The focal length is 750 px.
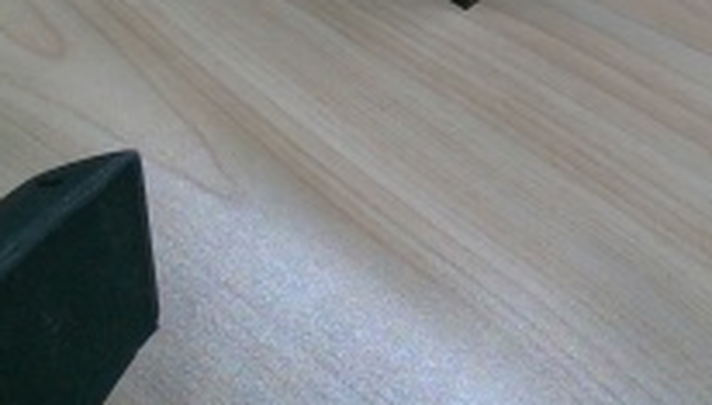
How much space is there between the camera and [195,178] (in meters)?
0.165

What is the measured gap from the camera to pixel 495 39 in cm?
20.9

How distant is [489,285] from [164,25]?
10.3cm

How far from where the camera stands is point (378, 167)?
0.174 meters

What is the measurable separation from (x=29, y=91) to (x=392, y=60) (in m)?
0.085

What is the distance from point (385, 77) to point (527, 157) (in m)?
0.042

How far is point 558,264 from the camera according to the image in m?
0.165

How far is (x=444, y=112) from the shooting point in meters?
0.188

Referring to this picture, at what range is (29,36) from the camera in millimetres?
181

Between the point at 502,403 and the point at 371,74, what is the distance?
0.089m

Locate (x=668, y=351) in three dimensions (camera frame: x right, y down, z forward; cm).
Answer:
(6.6, 3.2, 15.6)

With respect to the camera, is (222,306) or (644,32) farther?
(644,32)

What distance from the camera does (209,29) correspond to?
192 millimetres

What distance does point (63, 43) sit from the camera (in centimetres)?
18.1

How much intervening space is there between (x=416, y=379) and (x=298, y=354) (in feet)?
0.073

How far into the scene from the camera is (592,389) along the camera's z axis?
5.84 inches

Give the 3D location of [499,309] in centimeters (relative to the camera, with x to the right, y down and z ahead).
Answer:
(3.0, 2.2, 15.6)

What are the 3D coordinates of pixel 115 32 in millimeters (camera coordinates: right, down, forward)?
(-58, -41, 186)

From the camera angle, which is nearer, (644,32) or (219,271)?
(219,271)

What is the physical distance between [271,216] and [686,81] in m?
0.133
